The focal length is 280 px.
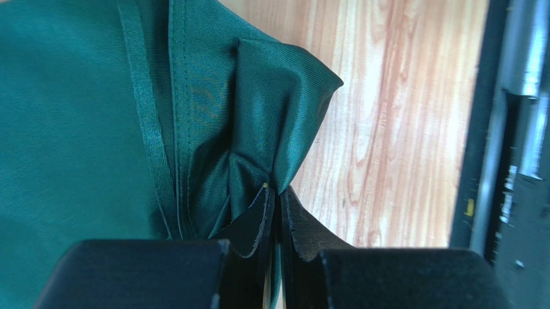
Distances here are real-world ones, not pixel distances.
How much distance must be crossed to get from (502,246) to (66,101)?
28.6 cm

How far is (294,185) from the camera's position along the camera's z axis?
0.165 meters

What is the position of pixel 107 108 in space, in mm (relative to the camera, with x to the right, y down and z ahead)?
(-87, -25, 141)

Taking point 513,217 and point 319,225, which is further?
point 513,217

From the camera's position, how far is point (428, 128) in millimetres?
181

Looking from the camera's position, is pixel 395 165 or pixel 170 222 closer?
pixel 170 222

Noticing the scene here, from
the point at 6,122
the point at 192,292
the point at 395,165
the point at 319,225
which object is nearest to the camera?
the point at 192,292

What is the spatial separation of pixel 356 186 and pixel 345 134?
0.109 feet

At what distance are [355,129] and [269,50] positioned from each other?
0.072m

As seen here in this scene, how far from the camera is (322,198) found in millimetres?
169

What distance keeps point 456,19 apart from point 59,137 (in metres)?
0.245

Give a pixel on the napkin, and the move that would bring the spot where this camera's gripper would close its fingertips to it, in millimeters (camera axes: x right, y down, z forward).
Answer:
(77, 116), offset (-100, -39, -11)

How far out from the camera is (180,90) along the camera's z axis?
0.140 metres

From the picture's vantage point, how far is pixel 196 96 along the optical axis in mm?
141

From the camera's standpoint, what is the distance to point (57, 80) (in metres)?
0.135

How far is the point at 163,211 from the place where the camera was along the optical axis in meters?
0.146

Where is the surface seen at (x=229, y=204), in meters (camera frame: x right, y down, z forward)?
(-0.027, 0.026, 0.151)

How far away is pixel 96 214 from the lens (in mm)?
143
